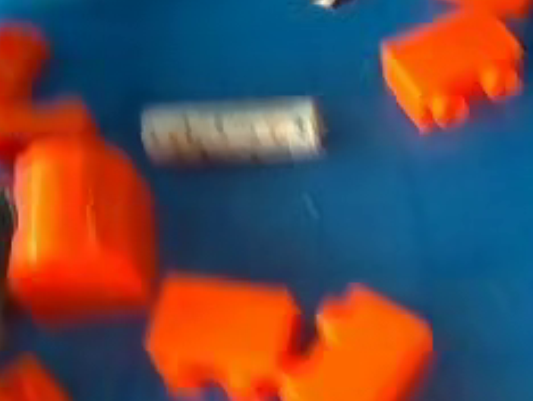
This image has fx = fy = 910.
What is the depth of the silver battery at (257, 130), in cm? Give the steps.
Physical span ≈ 4.7 cm
Edge pixels: (142, 136), (321, 127)
Span in the image = √((321 - 142)² + (136 - 127)²) = 179 px
Depth = focal length × physical span / span in the image = 910 × 4.7 / 179 = 23.9 cm
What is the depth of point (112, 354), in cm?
21.3
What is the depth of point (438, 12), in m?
0.248
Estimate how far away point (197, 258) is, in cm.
22.3
